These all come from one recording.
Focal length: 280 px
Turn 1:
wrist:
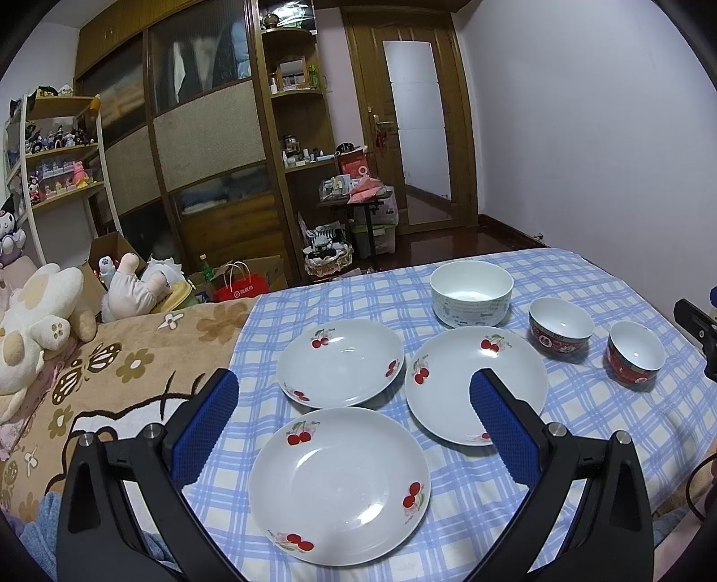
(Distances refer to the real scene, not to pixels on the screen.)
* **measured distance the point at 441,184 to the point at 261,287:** 1.73 m
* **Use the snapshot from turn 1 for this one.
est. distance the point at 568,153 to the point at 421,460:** 1.66 m
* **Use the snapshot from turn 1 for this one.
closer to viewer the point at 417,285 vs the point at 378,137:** the point at 417,285
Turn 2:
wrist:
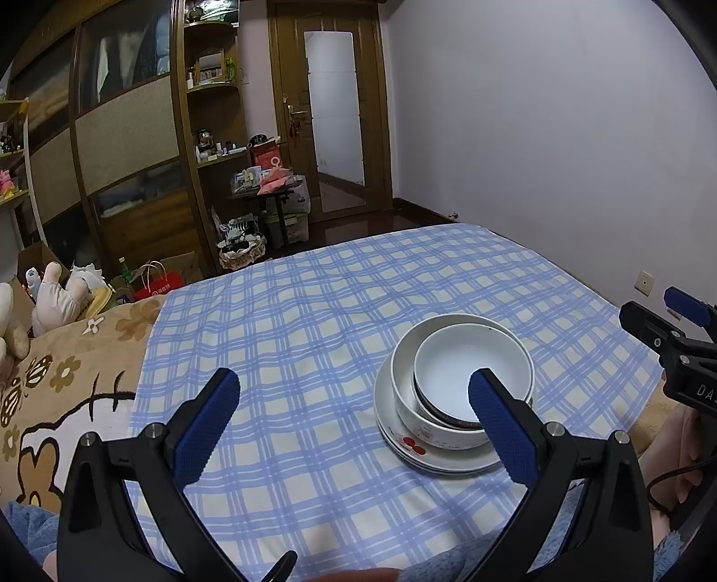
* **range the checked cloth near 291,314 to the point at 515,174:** 1.39 m
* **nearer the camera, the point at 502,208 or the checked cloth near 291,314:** the checked cloth near 291,314
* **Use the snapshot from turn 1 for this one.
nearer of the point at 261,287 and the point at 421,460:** the point at 421,460
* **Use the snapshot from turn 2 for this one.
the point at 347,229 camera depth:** 2.08 m
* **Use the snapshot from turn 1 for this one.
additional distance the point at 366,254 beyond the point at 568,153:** 0.75 m
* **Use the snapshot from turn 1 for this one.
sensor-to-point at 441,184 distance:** 2.12 m
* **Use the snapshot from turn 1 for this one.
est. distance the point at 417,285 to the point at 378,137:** 1.70 m
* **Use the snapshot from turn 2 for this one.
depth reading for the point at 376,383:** 0.29 m
